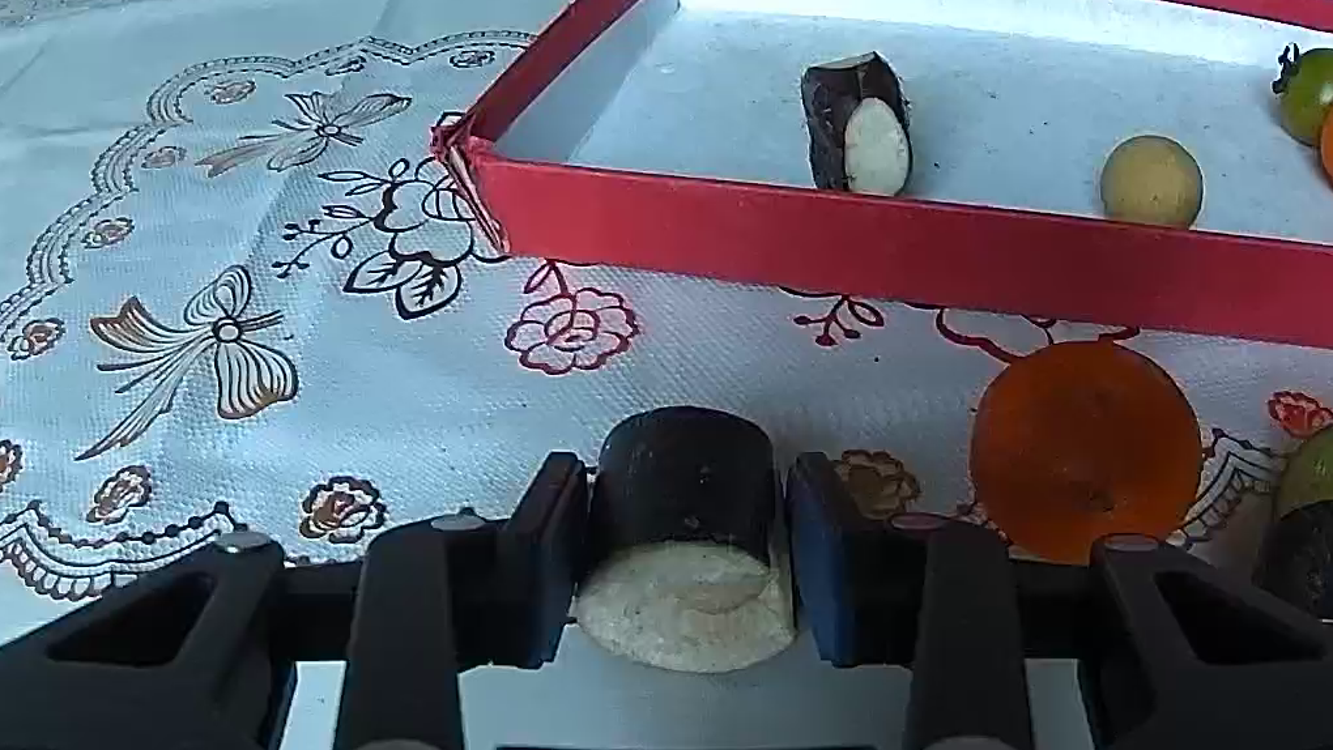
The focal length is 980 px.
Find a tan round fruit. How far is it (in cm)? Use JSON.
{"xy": [1149, 178], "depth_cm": 23.6}
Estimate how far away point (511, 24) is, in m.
0.40
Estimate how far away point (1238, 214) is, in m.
0.26
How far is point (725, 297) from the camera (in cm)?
23.9
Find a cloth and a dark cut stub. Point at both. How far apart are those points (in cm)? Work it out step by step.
Cloth: at (75, 277), depth ≈ 25.6 cm
Dark cut stub: at (851, 94), depth ≈ 24.6 cm
Gap across the image ≈ 23.2 cm
Depth gap = 25.6 − 24.6 = 1.0 cm
Total distance = √(gap across the image² + depth gap²) = √(23.2² + 1.0²) = 23.2 cm
